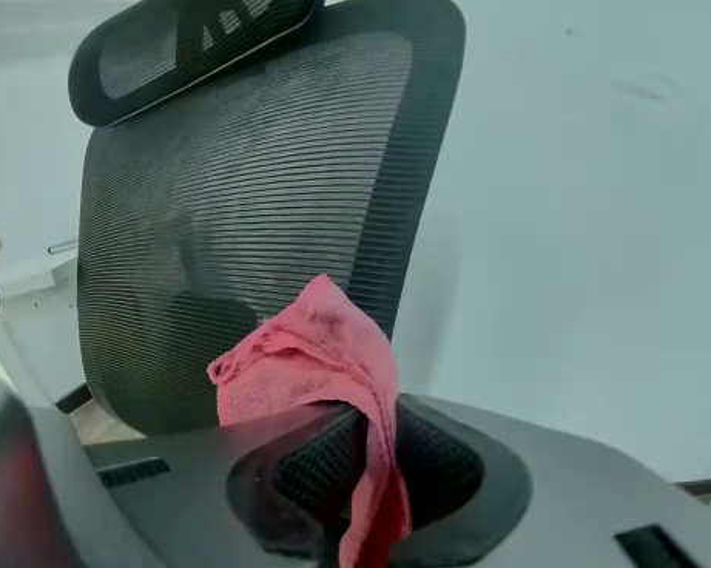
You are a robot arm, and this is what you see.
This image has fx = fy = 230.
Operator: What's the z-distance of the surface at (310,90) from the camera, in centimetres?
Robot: 13.6 cm
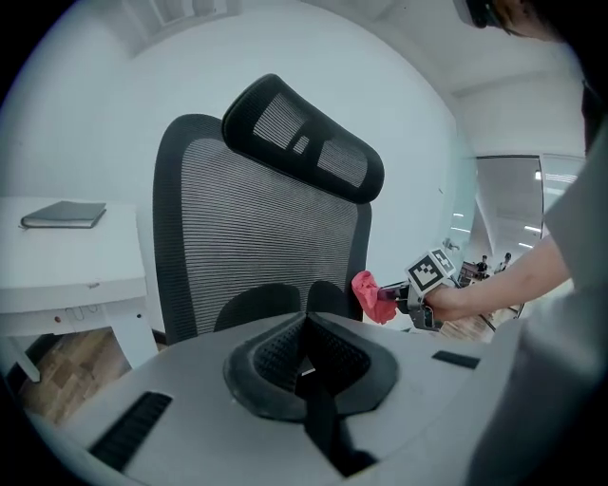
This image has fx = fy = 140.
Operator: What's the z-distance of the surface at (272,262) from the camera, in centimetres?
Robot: 24.6 cm
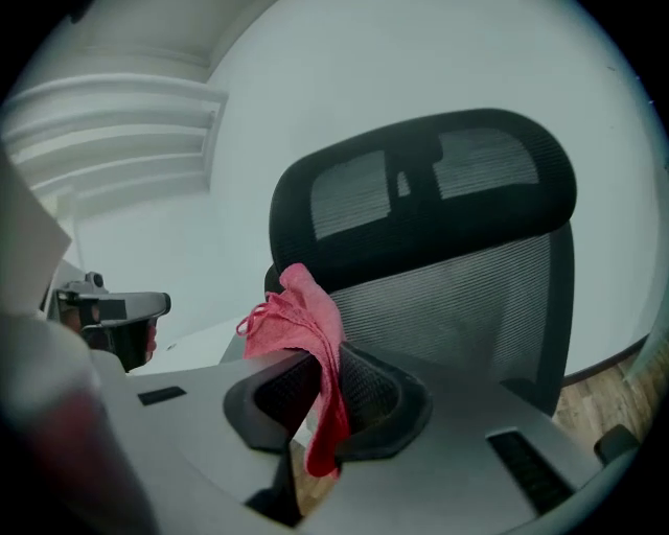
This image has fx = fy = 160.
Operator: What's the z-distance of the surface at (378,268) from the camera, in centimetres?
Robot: 18.0 cm
